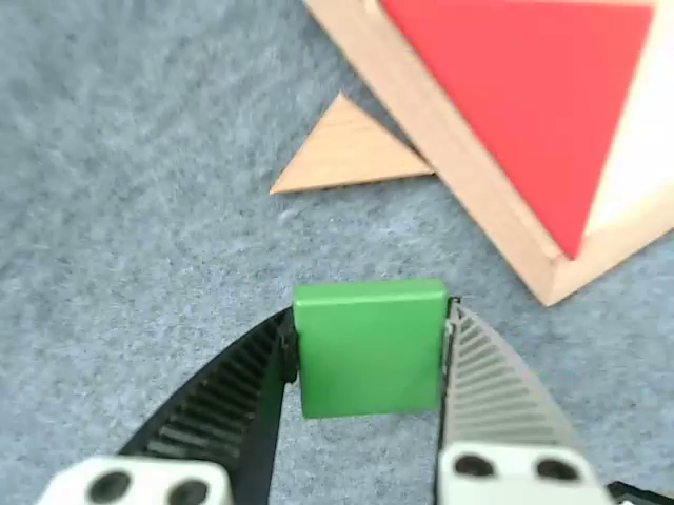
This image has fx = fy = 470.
Let's figure out how wide the green square is. (in cm) Round it. Write numbers in words. Four centimetres
